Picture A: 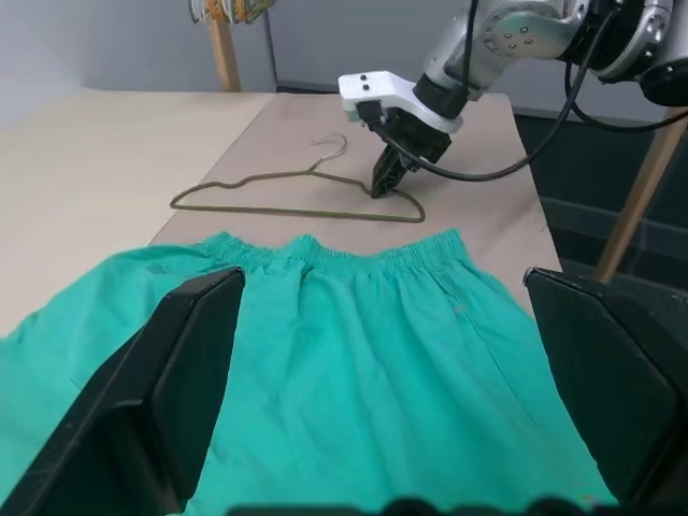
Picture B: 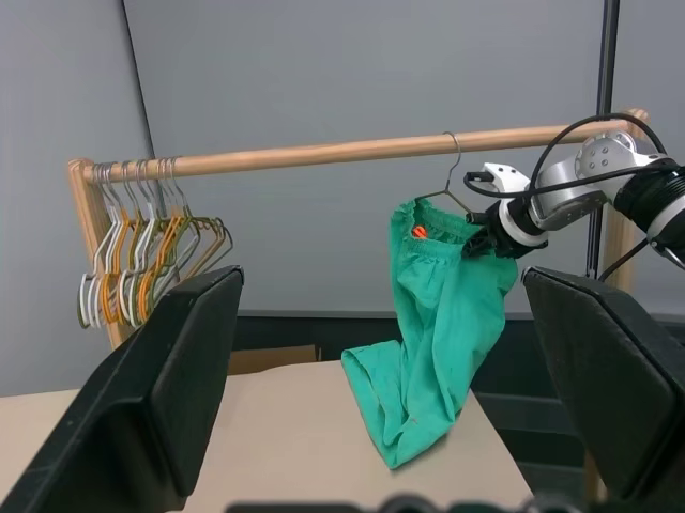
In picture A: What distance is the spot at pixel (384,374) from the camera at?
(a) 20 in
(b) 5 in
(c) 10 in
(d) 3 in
(c)
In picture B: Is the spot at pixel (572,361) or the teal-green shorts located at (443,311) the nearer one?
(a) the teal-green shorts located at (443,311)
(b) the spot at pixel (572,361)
(b)
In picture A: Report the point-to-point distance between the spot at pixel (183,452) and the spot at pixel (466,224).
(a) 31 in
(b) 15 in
(b)
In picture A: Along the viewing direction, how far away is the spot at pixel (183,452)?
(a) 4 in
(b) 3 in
(b)
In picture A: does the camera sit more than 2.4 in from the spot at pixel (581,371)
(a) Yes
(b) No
(a)
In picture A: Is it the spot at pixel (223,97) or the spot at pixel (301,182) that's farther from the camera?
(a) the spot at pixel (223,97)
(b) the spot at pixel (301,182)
(a)
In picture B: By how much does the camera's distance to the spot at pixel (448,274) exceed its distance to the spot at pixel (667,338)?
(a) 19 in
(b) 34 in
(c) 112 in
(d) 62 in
(a)
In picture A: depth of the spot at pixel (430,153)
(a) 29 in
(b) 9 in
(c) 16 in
(c)
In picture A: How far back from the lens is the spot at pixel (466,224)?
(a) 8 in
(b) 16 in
(b)
